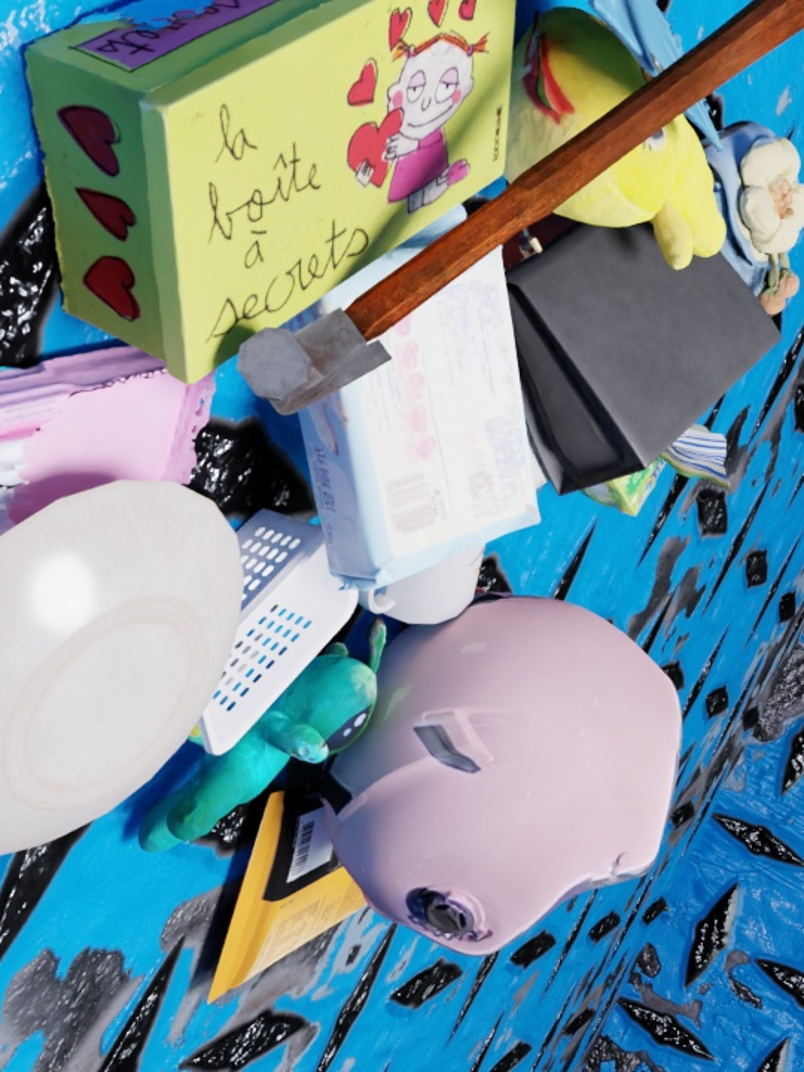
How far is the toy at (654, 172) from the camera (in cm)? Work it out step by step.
Edges: (513, 75), (725, 230)
Real size ~ 15.1 cm
Size in the image = sqrt((725 - 513)**2 + (230 - 75)**2) = 263 px
Focal length ~ 1370 px
Depth = focal length * real size / size in the image = 1370 * 15.1 / 263 = 78.7 cm
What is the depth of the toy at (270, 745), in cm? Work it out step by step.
Edges: (146, 850), (386, 627)
Real size ~ 19.3 cm
Size in the image = sqrt((386 - 146)**2 + (850 - 627)**2) = 328 px
Depth = focal length * real size / size in the image = 1370 * 19.3 / 328 = 80.6 cm
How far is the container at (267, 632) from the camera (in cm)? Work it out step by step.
Edges: (272, 510), (218, 754)
Real size ~ 13.5 cm
Size in the image = sqrt((272 - 218)**2 + (754 - 510)**2) = 250 px
Depth = focal length * real size / size in the image = 1370 * 13.5 / 250 = 74.0 cm
